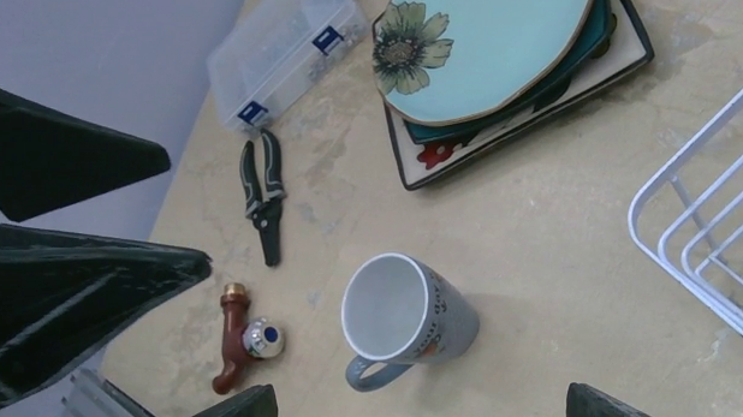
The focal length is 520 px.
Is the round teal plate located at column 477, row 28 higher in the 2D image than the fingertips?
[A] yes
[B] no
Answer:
A
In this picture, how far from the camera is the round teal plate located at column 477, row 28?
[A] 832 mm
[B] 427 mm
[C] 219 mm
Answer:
B
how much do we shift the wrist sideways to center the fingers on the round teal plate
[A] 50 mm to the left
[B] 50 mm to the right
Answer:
B
